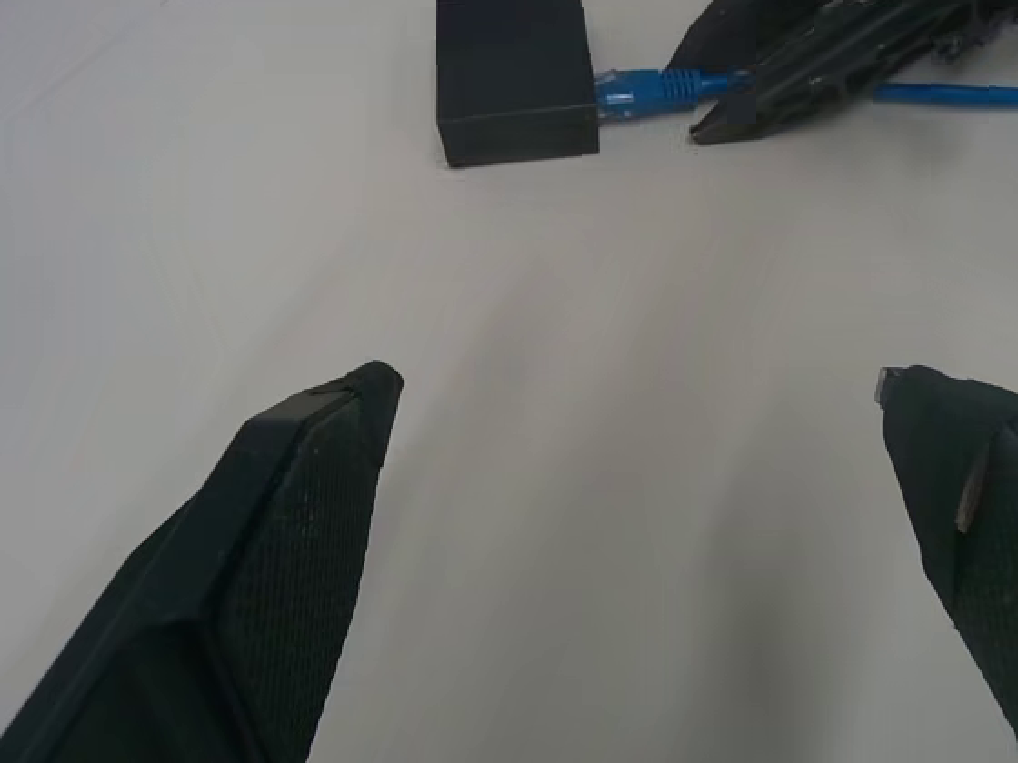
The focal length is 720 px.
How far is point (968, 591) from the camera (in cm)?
7.8
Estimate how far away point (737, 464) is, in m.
0.159
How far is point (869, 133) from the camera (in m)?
0.202
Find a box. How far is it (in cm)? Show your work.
Position in the image: (517, 71)
Endpoints: (436, 82), (591, 65)
Size in the image = √((591 − 436)² + (82 − 65)²) = 156 px
Actual size ≈ 4.4 cm
Distance = focal length × actual size / size in the image = 720 × 4.4 / 156 = 20.3 cm
